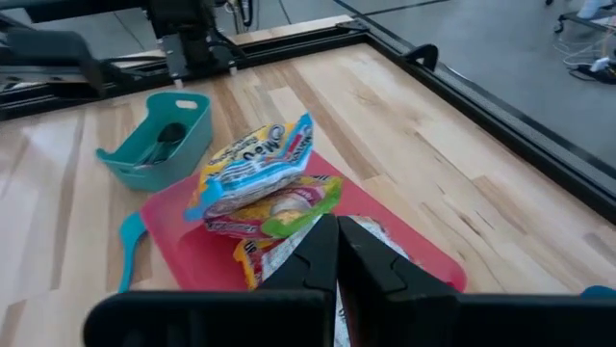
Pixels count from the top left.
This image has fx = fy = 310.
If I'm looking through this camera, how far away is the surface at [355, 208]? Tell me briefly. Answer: The surface at [355, 208] is at a depth of 0.299 metres.
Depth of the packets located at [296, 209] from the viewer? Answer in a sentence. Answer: The distance between the camera and the packets located at [296, 209] comes out to 0.281 metres.
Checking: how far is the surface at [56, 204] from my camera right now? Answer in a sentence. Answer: The distance from the camera to the surface at [56, 204] is 0.397 metres.
